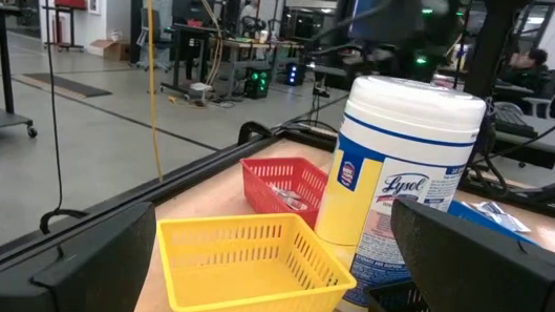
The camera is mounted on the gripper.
What's the z-distance of the yellow tray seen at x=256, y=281 from the camera? A rough figure will do. Spell it out. Answer: Thirteen inches.
